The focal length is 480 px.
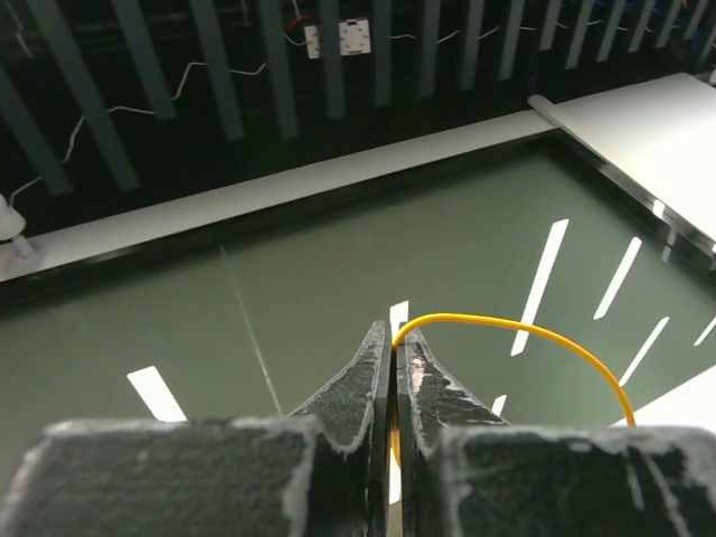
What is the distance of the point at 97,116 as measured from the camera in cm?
118.5

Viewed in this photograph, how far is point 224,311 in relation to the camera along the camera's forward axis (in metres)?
1.160

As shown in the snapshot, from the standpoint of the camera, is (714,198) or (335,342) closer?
(335,342)

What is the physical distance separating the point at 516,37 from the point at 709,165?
2.784ft

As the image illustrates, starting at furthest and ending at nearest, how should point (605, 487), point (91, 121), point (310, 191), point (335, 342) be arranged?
point (310, 191) > point (91, 121) > point (335, 342) > point (605, 487)

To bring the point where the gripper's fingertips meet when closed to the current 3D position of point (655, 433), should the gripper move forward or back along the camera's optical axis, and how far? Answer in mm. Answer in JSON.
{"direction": "back", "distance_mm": 117}

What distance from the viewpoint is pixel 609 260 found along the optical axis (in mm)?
1350

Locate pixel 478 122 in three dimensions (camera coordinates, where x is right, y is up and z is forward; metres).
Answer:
(0.443, 0.536, 1.740)

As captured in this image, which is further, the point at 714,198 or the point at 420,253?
the point at 714,198

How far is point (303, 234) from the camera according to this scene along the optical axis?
1.369 meters

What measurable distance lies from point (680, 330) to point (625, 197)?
58.0 cm

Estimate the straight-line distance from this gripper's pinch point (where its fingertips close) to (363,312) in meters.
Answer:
1.025

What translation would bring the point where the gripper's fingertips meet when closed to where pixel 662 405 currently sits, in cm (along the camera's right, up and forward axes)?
(56.0, -23.9, 70.3)

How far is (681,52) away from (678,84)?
156mm

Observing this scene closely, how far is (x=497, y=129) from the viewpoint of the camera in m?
1.725

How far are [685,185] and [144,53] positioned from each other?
1666 millimetres

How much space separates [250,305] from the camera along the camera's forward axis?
1.177 meters

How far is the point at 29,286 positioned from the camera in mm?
1172

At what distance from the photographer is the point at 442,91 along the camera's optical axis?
159.8cm

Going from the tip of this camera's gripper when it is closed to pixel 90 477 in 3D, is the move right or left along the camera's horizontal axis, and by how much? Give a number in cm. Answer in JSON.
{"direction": "left", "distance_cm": 2.9}

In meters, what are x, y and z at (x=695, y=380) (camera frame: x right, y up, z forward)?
(0.658, -0.220, 0.880)

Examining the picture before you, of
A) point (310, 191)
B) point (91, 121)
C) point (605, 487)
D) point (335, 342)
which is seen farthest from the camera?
point (310, 191)

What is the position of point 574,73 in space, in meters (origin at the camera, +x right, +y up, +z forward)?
(0.864, 0.781, 1.851)

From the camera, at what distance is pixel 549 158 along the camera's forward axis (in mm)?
1720

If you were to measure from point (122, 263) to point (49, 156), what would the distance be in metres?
0.291

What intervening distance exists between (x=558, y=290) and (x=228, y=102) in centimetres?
100.9

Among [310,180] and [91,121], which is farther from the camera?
[310,180]
